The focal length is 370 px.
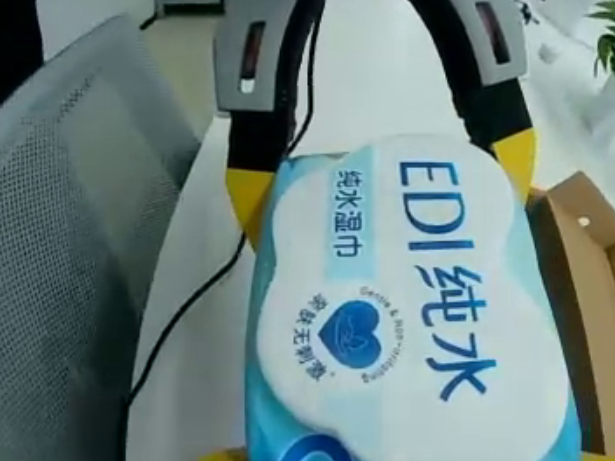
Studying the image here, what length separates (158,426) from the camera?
0.731ft

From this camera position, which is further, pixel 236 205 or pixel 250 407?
pixel 236 205

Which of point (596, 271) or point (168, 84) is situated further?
point (168, 84)

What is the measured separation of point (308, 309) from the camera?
8.1cm

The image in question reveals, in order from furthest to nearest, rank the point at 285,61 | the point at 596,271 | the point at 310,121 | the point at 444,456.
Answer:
the point at 310,121
the point at 596,271
the point at 285,61
the point at 444,456

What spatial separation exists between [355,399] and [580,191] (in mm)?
306

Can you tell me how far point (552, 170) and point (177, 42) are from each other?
7.054 feet

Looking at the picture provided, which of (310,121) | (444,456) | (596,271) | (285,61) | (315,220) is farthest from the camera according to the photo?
(310,121)

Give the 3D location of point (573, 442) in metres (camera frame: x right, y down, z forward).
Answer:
(0.058, 0.047, 0.056)

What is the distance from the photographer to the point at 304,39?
12.8 cm

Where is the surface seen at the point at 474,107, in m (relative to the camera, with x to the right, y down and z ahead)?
(0.058, -0.047, 0.120)

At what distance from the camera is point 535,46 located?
0.731 meters

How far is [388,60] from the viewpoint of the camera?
1.693 ft

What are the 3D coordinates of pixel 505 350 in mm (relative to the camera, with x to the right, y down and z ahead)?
(41, 25, 66)

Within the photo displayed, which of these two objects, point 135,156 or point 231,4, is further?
point 135,156

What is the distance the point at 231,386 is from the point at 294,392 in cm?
19.8

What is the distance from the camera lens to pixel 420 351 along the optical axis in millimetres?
69

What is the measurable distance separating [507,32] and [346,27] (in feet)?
1.765

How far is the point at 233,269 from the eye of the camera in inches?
11.66

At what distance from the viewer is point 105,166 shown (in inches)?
10.75

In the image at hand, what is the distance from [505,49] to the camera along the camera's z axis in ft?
0.361

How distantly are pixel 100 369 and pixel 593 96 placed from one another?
3.315 feet

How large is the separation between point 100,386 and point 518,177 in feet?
0.948
